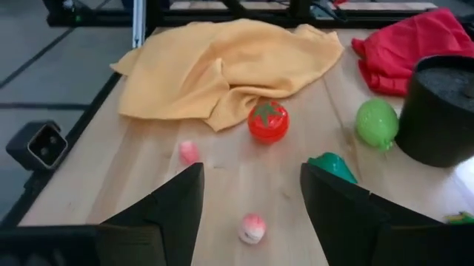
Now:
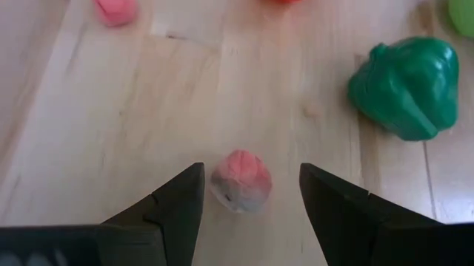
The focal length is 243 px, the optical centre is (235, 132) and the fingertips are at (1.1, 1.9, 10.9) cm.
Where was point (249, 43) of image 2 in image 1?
[252, 167]
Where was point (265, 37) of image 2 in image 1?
[260, 162]
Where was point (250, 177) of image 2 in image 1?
[254, 223]
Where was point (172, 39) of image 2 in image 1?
[215, 168]
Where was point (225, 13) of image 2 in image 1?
[240, 154]
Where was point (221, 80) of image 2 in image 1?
[240, 185]
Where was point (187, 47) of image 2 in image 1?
[222, 172]
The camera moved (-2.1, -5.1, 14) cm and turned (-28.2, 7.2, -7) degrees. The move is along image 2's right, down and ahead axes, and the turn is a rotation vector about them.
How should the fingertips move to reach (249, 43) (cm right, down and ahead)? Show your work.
In image 1: (252, 167)
Lens distortion: small
Corrected for the turn = (252, 167) rotated by (28.2, -7.2, 7) degrees = (224, 44)
Shift in x = 224 − 249 = -25 px
Pixels from centre = 224 − 235 = -11 px
Depth = (focal length × move right − pixels from centre × move ahead) / shift = (243 × (-2.1) − (-11) × 14) / (-25) = (-510.3 − (-154)) / (-25) = -356.3 / (-25) = 14.3 cm
Right of the camera = (x − centre x) × depth / focal length = (249 − 235) × 14.3 / 243 = 0.8 cm
Down from the camera = (y − centre y) × depth / focal length = (43 − 132) × 14.3 / 243 = -5.2 cm
From the fingertips = (right, down, depth) − fingertips = (0.8, -5.2, 14.3) − (1.1, 1.9, 10.9) = (-0.3, -7.1, 3.4) cm
Would closing now pinch that exact spot? no
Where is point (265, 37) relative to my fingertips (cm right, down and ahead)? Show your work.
In image 1: (260, 162)
Lens distortion: small
Corrected for the turn = (260, 162) rotated by (28.2, -7.2, 7) degrees = (233, 39)
Shift in x = 233 − 265 = -32 px
Pixels from centre = 233 − 235 = -2 px
Depth = (focal length × move right − pixels from centre × move ahead) / shift = (243 × (-2.1) − (-2) × 14) / (-32) = (-510.3 − (-28)) / (-32) = -482.3 / (-32) = 15.1 cm
Right of the camera = (x − centre x) × depth / focal length = (265 − 235) × 15.1 / 243 = 1.9 cm
Down from the camera = (y − centre y) × depth / focal length = (37 − 132) × 15.1 / 243 = -5.9 cm
From the fingertips = (right, down, depth) − fingertips = (1.9, -5.9, 15.1) − (1.1, 1.9, 10.9) = (0.8, -7.8, 4.2) cm
Would closing now pinch that exact spot? no
